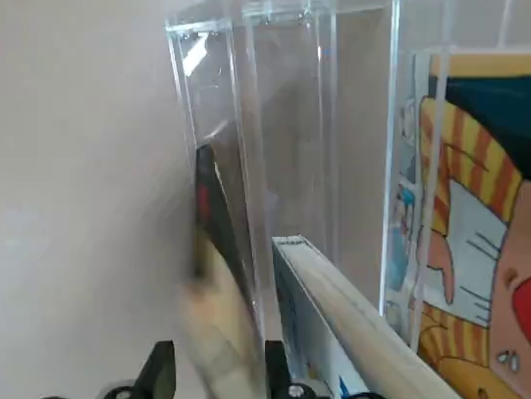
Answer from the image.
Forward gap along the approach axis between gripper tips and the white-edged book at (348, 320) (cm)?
About 1.5 cm.
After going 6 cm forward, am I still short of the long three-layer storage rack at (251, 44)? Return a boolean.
True
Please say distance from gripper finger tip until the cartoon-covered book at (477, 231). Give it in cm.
About 10.4 cm.
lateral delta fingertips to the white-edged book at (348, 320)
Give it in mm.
56 mm to the right.
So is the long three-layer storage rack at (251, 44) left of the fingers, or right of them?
Right.
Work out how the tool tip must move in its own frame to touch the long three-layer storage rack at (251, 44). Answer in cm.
1.5 cm to the right, 17.1 cm up and 14.7 cm forward.
